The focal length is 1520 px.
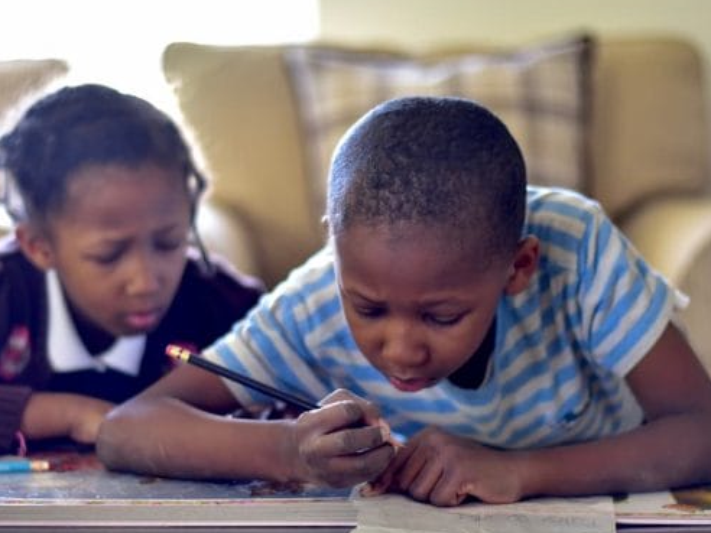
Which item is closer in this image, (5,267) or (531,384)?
(531,384)

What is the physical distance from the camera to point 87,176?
4.89ft

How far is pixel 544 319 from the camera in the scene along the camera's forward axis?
1.29 metres

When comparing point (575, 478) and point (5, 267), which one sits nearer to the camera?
point (575, 478)

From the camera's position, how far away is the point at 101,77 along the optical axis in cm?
313

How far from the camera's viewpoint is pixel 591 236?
126 cm

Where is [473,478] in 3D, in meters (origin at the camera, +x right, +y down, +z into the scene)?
(0.08, 0.15, 1.06)

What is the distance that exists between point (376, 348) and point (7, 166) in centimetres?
62

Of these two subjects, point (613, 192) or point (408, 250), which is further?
point (613, 192)

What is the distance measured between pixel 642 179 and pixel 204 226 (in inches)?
34.9

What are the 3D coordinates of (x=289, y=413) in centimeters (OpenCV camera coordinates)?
(-6, 13, 131)

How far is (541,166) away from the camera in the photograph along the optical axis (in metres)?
2.74

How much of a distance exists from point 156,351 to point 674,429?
62 centimetres

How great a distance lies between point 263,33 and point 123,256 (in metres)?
1.82

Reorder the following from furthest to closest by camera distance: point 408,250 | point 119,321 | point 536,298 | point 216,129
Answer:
point 216,129 → point 119,321 → point 536,298 → point 408,250

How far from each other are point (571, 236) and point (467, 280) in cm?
18

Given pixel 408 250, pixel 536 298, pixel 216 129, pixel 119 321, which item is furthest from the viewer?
pixel 216 129

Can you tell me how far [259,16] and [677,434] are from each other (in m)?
2.23

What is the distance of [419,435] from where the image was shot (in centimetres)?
110

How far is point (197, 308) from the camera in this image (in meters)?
1.61

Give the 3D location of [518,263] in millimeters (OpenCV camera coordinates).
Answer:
(129, -2, 1201)

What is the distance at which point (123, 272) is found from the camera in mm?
1472

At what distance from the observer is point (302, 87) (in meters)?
2.80
